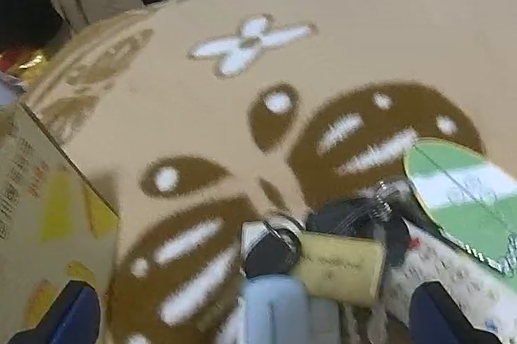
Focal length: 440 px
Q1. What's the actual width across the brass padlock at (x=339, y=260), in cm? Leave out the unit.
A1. 4.0

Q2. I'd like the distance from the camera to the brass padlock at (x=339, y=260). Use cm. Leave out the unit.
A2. 20.0

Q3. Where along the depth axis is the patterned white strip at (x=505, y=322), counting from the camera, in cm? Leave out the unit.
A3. 16.1

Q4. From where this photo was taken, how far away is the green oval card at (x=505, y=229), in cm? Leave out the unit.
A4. 19.4

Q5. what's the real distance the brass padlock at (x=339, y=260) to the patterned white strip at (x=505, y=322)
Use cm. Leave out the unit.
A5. 8.3

